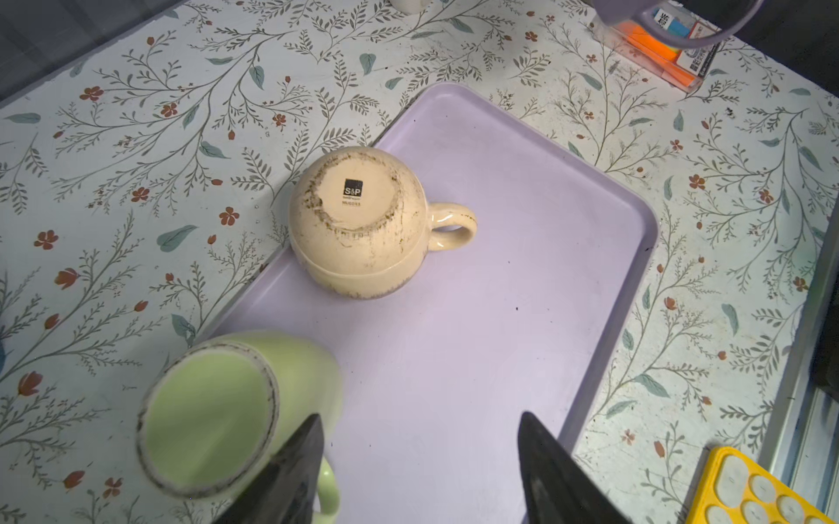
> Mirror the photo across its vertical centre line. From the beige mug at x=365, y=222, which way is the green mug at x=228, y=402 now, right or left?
right
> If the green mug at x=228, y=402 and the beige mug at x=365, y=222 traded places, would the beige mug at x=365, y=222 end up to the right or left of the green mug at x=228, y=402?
left
